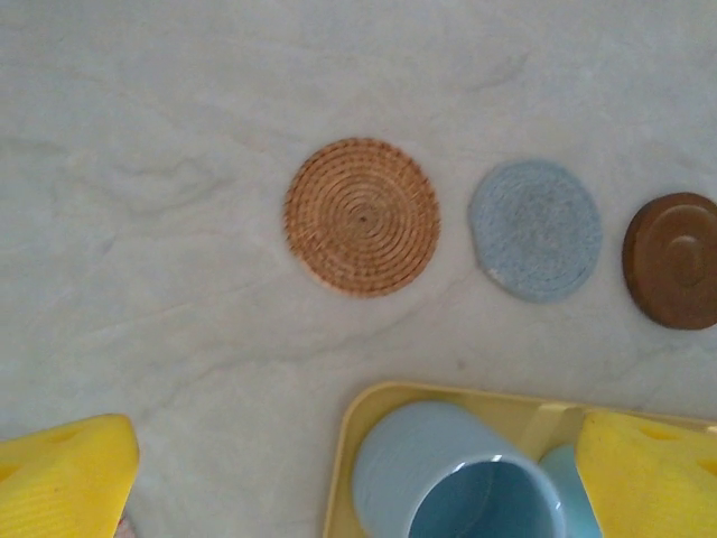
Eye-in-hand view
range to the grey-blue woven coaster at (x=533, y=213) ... 322 mm
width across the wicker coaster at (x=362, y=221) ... 106 mm
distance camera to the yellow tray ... 317 mm
